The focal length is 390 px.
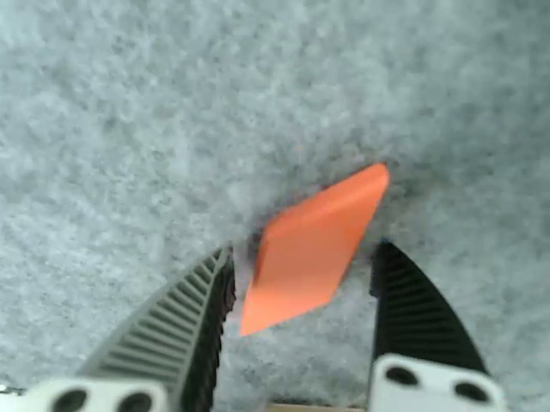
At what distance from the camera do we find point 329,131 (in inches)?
3.60

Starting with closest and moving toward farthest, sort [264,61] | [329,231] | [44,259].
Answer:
[264,61] → [329,231] → [44,259]

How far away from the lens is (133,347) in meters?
0.084

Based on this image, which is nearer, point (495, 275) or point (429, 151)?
point (429, 151)

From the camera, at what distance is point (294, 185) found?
0.102 metres

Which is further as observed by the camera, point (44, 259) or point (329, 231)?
point (44, 259)

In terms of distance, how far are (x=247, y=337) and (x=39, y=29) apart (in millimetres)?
113

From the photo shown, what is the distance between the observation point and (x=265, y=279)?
0.118m

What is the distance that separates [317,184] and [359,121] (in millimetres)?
20

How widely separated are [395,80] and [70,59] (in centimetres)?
7.2

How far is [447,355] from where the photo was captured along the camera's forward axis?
80mm

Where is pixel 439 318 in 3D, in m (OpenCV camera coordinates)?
(0.038, 0.025, 0.088)

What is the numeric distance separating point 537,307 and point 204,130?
0.113 m

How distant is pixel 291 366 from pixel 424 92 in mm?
114

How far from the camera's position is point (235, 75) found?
0.086 metres

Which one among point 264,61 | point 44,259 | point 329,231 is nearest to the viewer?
point 264,61

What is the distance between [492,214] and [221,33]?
0.080 metres

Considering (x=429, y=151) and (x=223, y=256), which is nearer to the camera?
(x=429, y=151)

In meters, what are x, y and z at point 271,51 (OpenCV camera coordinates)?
(0.000, -0.033, 0.082)

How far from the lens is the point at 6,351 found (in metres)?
0.168

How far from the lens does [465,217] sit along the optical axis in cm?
10.2

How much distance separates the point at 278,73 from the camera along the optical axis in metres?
0.084

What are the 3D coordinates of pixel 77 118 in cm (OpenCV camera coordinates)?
(-4.8, -2.2, 9.6)
